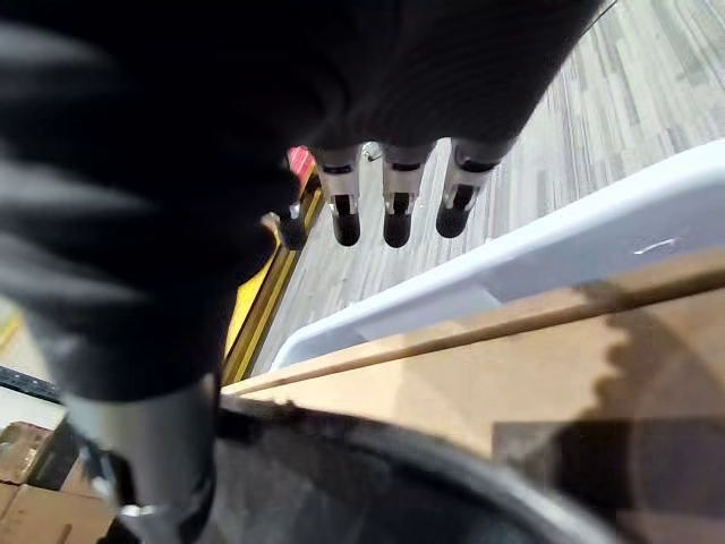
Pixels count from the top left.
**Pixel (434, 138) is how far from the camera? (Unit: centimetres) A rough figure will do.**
I'd estimate 10 cm.

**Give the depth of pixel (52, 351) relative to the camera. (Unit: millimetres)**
Around 56 mm.

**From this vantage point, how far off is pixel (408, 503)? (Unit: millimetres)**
I'd estimate 88 mm.

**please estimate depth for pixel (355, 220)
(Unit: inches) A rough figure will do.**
The camera is 7 in from pixel (355, 220).

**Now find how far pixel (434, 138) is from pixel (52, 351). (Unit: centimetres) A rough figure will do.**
Estimated: 10 cm.

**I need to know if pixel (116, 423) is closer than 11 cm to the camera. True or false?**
true

